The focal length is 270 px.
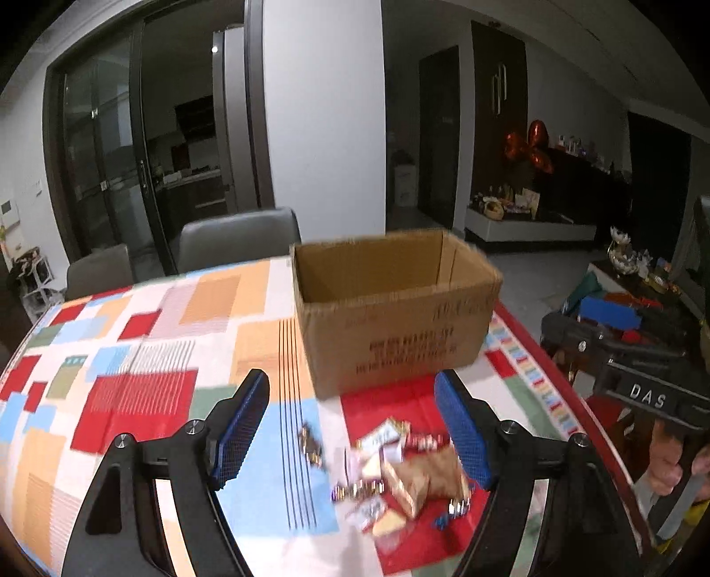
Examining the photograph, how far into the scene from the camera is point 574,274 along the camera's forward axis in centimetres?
201.4

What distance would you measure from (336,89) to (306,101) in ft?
0.518

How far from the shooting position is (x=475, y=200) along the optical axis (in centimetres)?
220.8

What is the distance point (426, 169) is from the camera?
3.090 m

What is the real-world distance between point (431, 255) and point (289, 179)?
109.7 centimetres

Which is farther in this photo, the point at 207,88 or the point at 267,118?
the point at 207,88

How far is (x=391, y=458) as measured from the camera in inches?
9.92

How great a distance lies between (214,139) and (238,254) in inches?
126.97

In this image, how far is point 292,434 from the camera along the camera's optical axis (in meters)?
0.293

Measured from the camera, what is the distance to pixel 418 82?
2.609 metres

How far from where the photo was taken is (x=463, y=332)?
312 mm

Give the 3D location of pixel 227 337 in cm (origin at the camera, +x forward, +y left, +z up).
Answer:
(43.9, 21.6, -6.1)

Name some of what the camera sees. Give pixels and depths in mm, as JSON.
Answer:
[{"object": "patchwork tablecloth", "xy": [147, 355], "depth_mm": 394}]

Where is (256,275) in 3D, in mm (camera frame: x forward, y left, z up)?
(608, 221, 61)

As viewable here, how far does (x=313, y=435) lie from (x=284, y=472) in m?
0.060

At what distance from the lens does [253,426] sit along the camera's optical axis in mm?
92

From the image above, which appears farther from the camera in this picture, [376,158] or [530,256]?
[530,256]

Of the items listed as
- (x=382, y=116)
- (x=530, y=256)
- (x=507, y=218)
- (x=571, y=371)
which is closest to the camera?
(x=571, y=371)
